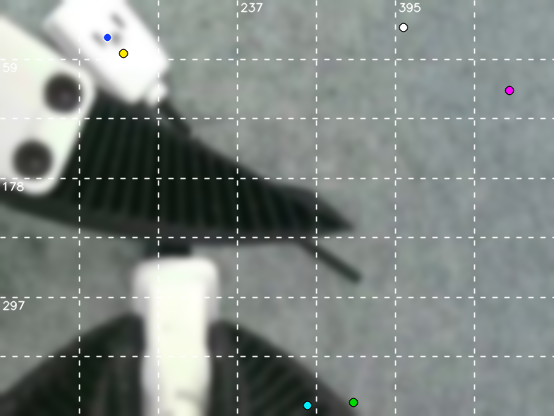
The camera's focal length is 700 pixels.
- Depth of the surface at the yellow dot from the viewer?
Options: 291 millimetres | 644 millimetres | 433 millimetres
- 291 millimetres
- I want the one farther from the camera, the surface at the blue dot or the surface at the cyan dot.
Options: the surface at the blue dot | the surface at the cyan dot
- the surface at the blue dot
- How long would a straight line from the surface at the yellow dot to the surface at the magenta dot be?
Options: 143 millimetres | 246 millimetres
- 246 millimetres
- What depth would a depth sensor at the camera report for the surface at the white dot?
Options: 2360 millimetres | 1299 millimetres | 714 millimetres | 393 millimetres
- 393 millimetres
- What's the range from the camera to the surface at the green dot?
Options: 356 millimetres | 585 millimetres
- 356 millimetres
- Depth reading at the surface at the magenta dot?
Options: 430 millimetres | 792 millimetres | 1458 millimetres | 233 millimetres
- 430 millimetres
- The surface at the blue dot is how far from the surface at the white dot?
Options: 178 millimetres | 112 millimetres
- 178 millimetres
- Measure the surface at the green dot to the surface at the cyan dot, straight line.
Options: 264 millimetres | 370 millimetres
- 264 millimetres
